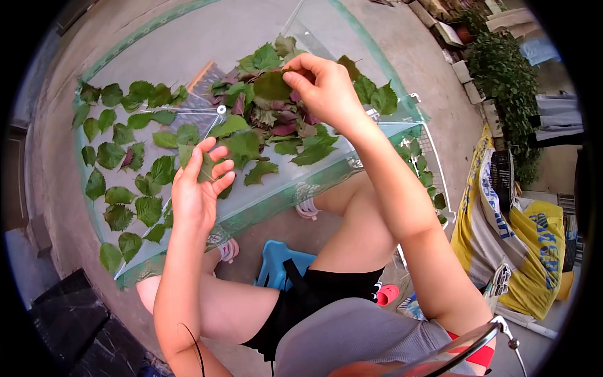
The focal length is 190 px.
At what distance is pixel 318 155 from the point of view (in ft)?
1.065

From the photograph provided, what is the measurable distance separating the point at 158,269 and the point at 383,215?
1.335 ft

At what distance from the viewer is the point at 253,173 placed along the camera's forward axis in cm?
34.4

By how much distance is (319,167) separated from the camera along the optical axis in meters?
0.295

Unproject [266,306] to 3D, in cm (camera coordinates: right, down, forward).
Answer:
(-7.6, 27.9, 40.9)

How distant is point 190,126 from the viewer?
430 mm

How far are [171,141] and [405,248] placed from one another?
0.582 metres

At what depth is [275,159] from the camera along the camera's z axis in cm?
36.4

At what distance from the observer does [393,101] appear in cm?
33.9

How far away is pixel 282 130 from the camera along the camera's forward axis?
1.354ft

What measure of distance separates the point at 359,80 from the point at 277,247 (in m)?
0.646

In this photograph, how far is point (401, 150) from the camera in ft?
2.094

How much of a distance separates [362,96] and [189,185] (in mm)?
384

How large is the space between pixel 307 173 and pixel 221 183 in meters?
0.131

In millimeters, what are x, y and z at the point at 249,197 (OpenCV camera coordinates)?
(-75, 8, 293)

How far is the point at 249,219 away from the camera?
28.4 cm

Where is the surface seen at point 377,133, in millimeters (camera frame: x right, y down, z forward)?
(97, -71, 212)

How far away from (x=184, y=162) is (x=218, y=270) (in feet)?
2.112
